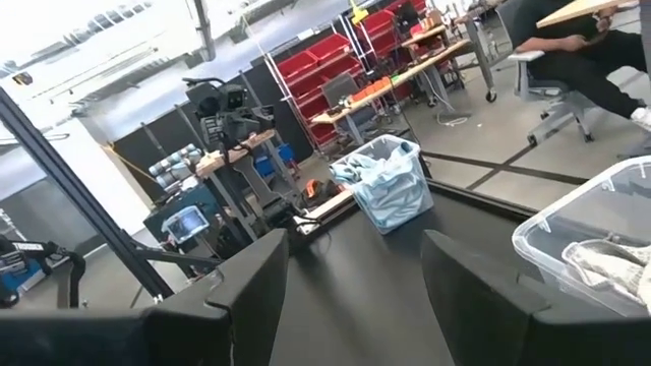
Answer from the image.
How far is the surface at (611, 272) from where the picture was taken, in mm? 281 millimeters
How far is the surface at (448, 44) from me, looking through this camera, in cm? 394.9 centimeters
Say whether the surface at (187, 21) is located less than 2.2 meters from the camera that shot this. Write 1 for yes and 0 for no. 0
